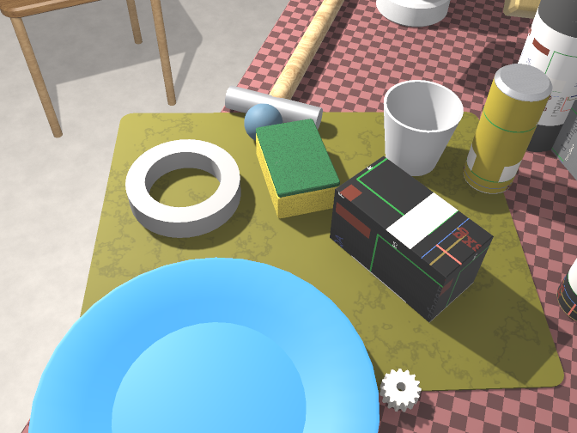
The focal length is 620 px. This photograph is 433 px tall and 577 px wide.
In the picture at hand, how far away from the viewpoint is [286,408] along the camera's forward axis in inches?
19.72

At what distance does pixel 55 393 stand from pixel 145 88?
5.913 feet

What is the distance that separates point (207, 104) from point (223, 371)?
5.568 ft

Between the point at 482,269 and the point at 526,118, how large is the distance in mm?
147

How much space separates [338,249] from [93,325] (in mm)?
235

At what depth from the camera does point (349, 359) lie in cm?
51.4

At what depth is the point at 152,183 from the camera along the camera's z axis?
2.151 feet

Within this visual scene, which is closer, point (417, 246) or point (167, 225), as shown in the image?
point (417, 246)

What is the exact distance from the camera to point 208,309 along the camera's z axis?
1.818 feet

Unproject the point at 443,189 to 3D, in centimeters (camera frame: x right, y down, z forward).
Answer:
(16.5, -2.9, 66.1)

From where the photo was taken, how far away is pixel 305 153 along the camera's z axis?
2.087ft

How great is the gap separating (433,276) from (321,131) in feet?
0.861

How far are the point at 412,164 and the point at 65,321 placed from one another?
47.40 inches

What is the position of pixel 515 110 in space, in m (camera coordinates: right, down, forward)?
(0.208, -0.097, 0.566)

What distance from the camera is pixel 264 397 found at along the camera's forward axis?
0.507 meters

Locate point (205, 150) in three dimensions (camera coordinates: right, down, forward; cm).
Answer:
(-8.7, -6.9, 65.7)

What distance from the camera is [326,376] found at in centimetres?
51.2

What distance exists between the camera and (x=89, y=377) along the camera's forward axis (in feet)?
1.666

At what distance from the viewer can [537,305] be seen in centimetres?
57.1
